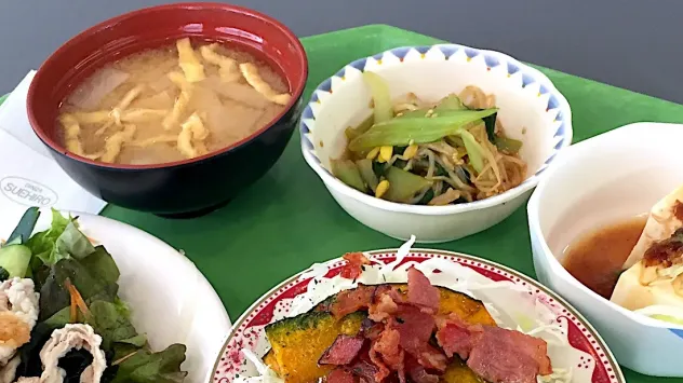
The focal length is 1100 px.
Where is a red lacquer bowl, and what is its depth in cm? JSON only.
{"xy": [183, 174], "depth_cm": 44.1}
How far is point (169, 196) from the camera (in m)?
0.457
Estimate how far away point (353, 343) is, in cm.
36.2
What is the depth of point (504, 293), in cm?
39.6
